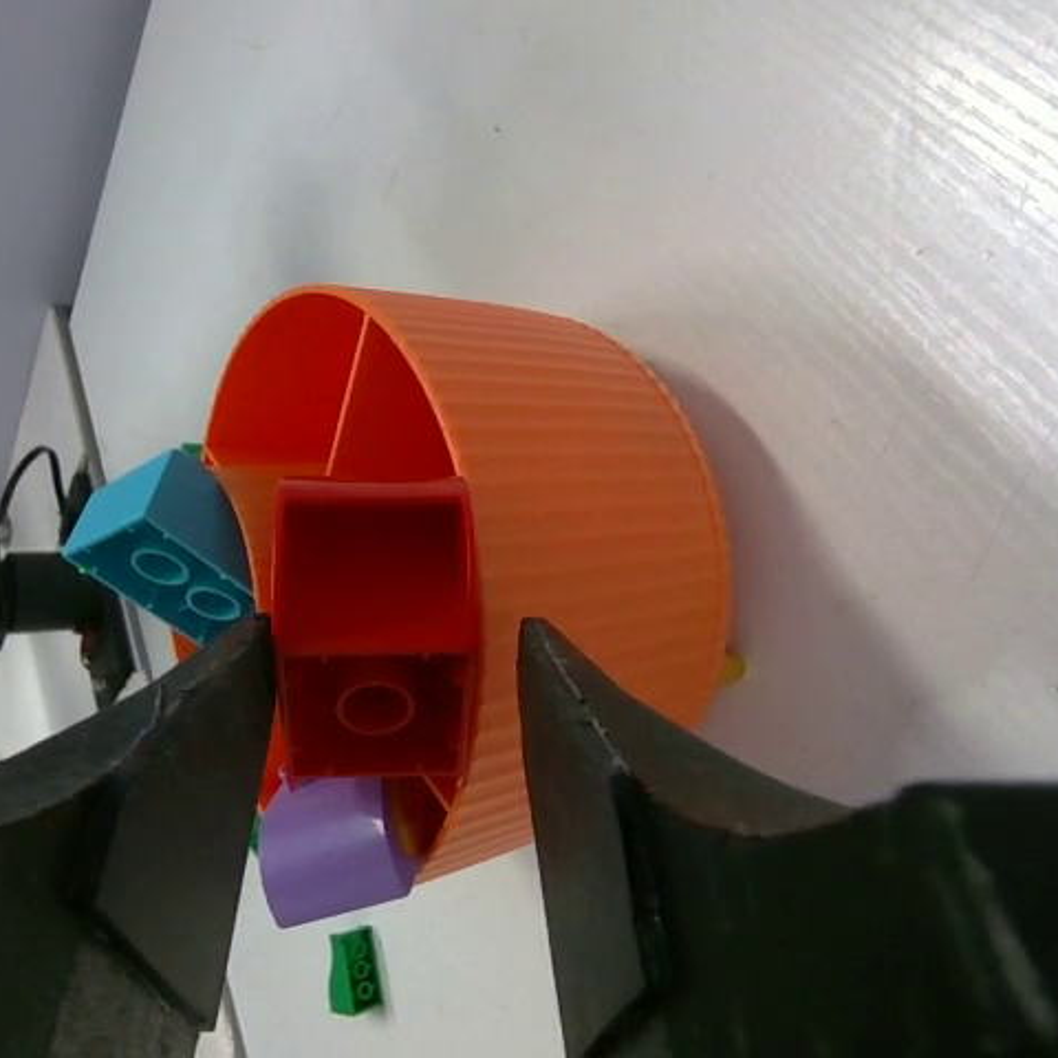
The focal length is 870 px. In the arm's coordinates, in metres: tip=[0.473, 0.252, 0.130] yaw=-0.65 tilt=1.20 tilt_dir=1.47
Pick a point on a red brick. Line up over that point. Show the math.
Red brick: pixel (375, 620)
Spot straight below the gripper: (393, 632)
Offset right in the picture: about 0.002 m
Offset up in the picture: about 0.002 m
Picture right, in the arm's axes = (cos(yaw), sin(yaw)) = (cos(-0.65), sin(-0.65)) = (0.796, -0.605)
Picture up, in the arm's axes = (-sin(yaw), cos(yaw)) = (0.605, 0.796)
Move = offset right * picture right + offset up * picture up = 0.002 * (0.796, -0.605) + 0.002 * (0.605, 0.796) = (0.003, 0.000) m
Target = tip + move = (0.473, 0.252) + (0.003, 0.000) = (0.476, 0.252) m
Distance to move = sqrt(0.003^2 + 0.000^2) = 0.003 m
Already lined up (within 0.02 m)? 0.003 < 0.02, so yes
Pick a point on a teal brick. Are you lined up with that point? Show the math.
Teal brick: pixel (168, 563)
Spot straight below the gripper: (393, 632)
Offset right in the picture: about -0.069 m
Offset up in the picture: about 0.012 m
Picture right, in the arm's axes = (cos(yaw), sin(yaw)) = (cos(-0.65), sin(-0.65)) = (0.796, -0.605)
Picture up, in the arm's axes = (-sin(yaw), cos(yaw)) = (0.605, 0.796)
Move = offset right * picture right + offset up * picture up = -0.069 * (0.796, -0.605) + 0.012 * (0.605, 0.796) = (-0.048, 0.051) m
Target = tip + move = (0.473, 0.252) + (-0.048, 0.051) = (0.425, 0.303) m
Distance to move = sqrt((-0.048)^2 + 0.051^2) = 0.070 m
Lined up (within 0.02 m)? 0.070 >= 0.02, so no
